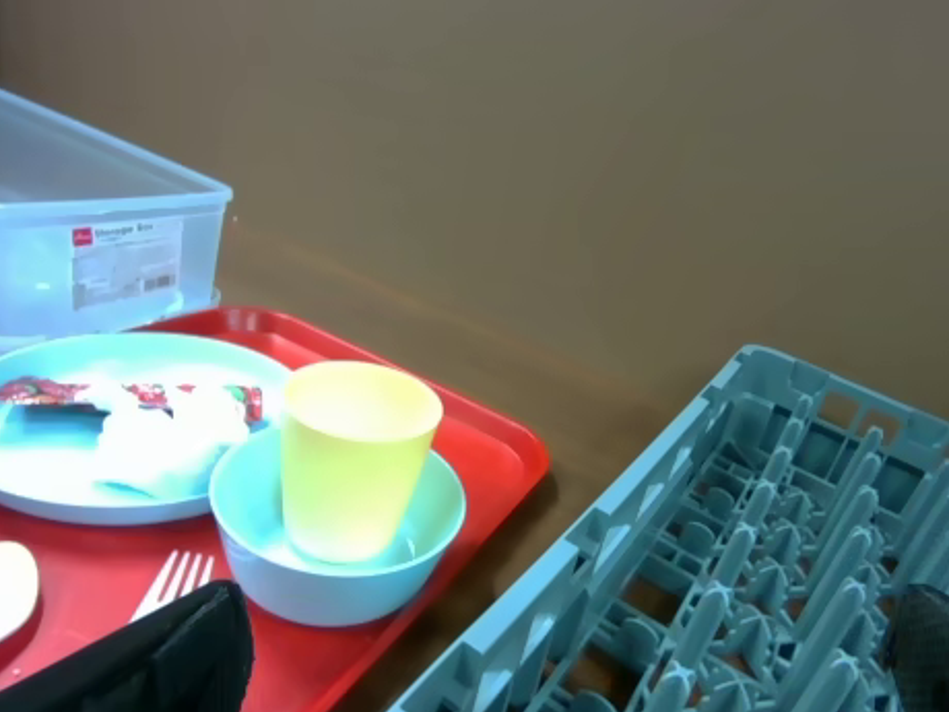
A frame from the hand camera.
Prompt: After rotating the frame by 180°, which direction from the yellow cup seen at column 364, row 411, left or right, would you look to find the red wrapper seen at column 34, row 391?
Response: right

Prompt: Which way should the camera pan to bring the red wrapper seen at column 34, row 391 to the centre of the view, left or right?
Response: left

